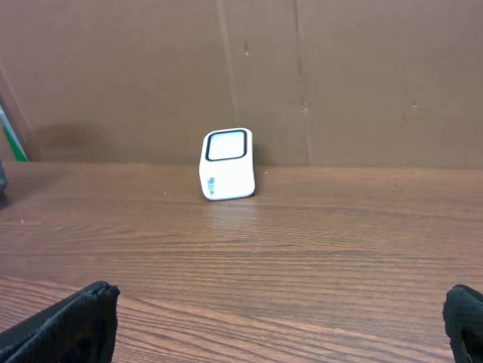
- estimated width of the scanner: 3.6 inches
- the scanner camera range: 21.3 inches
